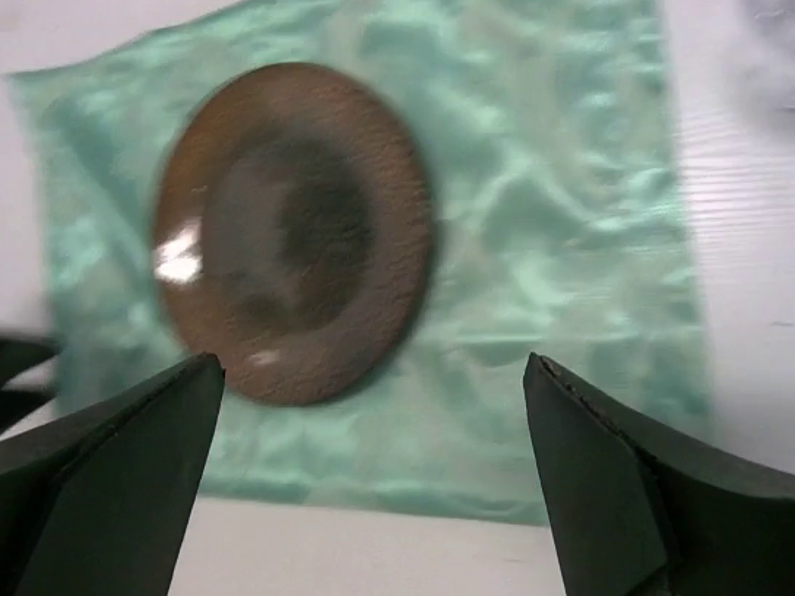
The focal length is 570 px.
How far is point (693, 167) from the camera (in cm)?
30.9
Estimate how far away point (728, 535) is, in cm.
6.1
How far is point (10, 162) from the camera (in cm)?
58.4
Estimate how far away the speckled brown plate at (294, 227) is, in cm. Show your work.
Physical size ≈ 24.1 cm
Edges: (261, 401), (325, 68)
Size in the image = √((325 - 261)² + (401 - 68)²) = 339 px
Distance = focal length · physical size / size in the image = 570 · 24.1 / 339 = 40.5 cm
